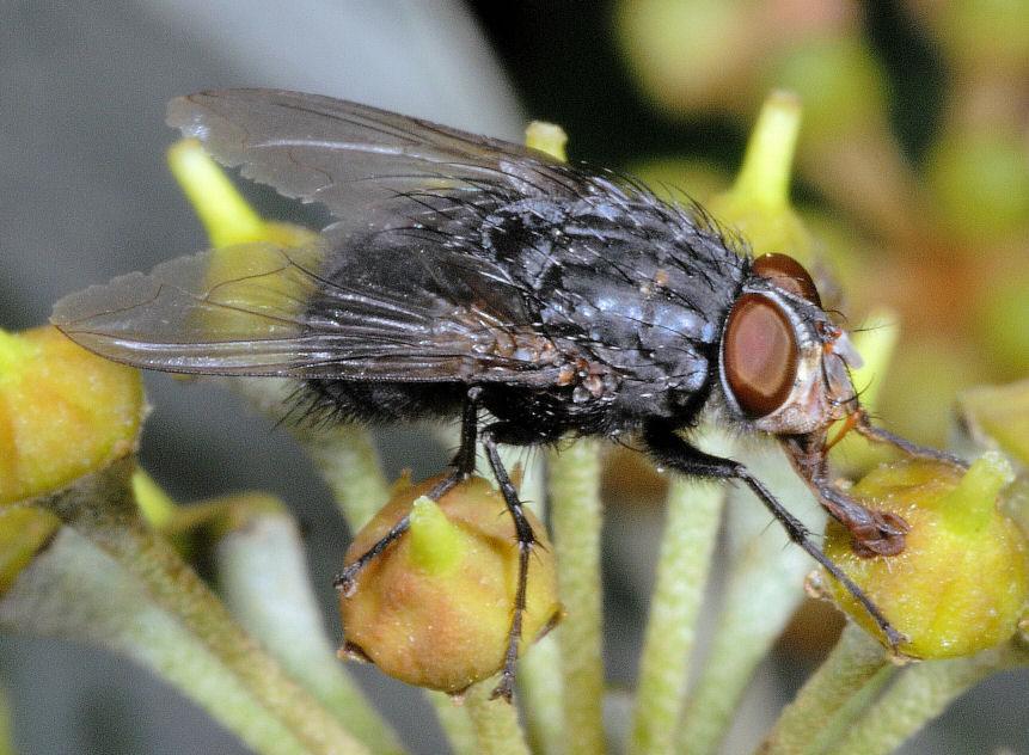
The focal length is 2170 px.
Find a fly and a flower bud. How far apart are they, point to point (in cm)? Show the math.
Fly: at (497, 312), depth ≈ 4.5 cm
Flower bud: at (445, 587), depth ≈ 3.9 cm
Gap across the image ≈ 0.5 cm
Depth gap = 4.5 - 3.9 = 0.6 cm
Distance = √(gap across the image² + depth gap²) = √(0.5² + 0.6²) = 0.8 cm
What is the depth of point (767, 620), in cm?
4.8
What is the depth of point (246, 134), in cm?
5.0
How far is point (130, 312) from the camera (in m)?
0.044
